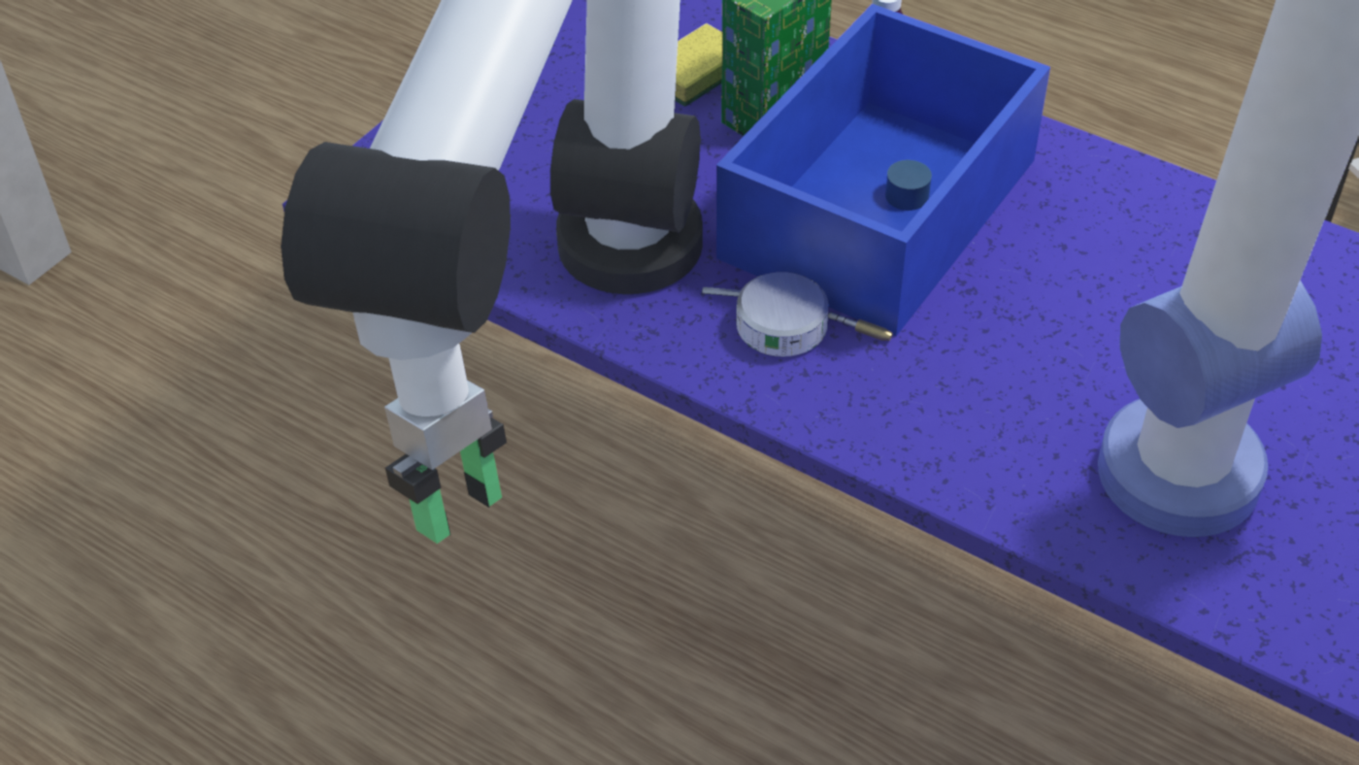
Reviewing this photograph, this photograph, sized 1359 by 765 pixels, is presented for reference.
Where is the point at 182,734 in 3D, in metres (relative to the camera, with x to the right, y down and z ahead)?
(-0.616, 0.436, 2.174)

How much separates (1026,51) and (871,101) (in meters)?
1.30

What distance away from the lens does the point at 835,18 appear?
3160 millimetres

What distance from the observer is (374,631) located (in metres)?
2.27

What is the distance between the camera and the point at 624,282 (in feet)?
5.50

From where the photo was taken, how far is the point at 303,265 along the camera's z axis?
112.6 cm

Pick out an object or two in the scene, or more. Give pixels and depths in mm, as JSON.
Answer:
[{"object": "plug", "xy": [863, 327], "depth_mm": 1645}]

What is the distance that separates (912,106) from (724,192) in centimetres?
30.3

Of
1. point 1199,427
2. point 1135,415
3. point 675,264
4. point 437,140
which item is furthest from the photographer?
point 675,264

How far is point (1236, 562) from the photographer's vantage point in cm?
146.7

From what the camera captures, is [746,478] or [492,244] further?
[746,478]

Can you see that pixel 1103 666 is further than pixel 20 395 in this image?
No

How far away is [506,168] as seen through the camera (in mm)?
1823

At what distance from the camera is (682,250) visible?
1684mm

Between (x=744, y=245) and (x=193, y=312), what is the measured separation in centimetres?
127.3

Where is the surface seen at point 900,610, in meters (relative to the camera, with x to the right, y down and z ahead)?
(0.287, 0.296, 2.284)

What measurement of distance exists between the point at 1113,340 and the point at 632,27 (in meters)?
0.53

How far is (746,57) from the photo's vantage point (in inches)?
69.79
